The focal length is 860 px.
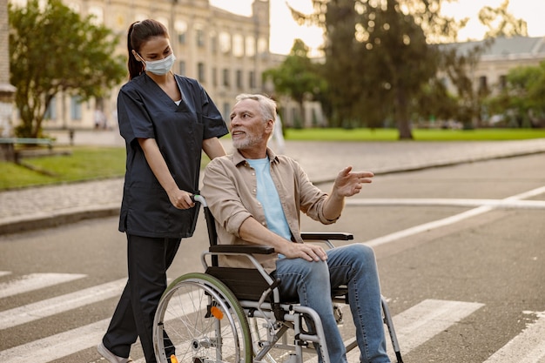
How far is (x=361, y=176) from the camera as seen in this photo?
168 inches

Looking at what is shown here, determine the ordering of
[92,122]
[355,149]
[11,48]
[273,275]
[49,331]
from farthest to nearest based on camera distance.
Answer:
[92,122] → [355,149] → [11,48] → [49,331] → [273,275]

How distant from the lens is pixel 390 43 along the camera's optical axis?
44.6m

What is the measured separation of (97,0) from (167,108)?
74.8 metres

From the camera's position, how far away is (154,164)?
14.3 feet

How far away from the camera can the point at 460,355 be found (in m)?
5.00

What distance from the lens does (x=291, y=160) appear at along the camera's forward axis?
4.54 metres

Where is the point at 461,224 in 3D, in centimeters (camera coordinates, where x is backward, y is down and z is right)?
(-1074, 53, 237)

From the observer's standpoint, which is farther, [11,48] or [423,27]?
[423,27]

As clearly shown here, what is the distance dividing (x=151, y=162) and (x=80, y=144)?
29.6 metres

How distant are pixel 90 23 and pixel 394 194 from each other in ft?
52.8

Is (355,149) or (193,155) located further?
(355,149)

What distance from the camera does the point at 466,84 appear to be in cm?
4556

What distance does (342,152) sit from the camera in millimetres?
30594

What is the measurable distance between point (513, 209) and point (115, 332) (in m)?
8.66

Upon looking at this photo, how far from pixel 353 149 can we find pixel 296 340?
30.1 metres

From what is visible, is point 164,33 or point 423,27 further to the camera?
point 423,27

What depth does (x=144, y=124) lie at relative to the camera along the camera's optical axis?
4414 millimetres

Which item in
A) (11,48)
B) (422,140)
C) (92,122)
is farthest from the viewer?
(92,122)

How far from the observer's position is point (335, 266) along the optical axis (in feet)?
13.6

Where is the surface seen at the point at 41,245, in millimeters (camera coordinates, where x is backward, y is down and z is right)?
(-10086, 748, -2720)

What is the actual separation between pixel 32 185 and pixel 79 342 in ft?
38.9

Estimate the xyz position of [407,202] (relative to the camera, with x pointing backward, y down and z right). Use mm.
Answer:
(-13312, 325, 2103)
